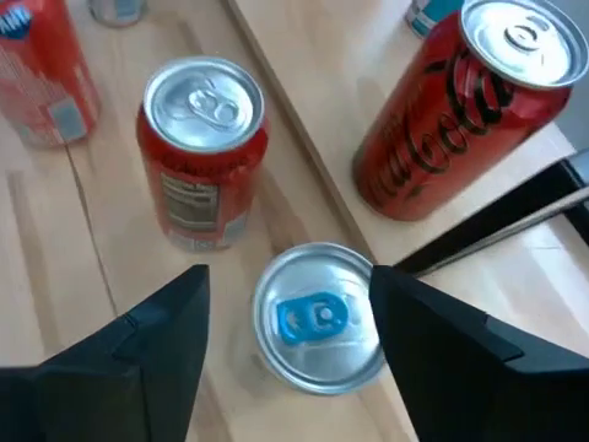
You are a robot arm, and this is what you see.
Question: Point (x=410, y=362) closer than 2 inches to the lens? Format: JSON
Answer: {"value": false}

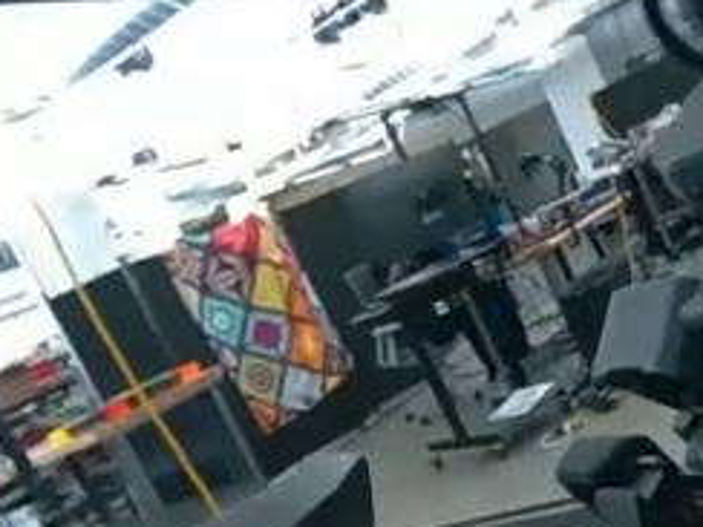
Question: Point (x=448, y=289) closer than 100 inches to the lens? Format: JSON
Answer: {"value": false}

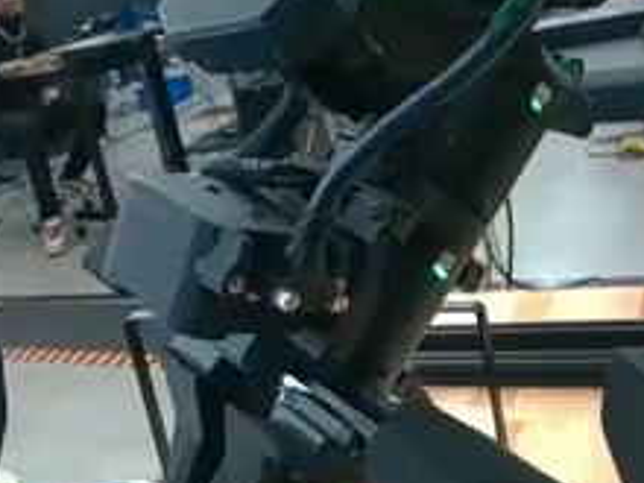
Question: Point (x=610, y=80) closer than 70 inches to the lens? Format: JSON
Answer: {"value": true}

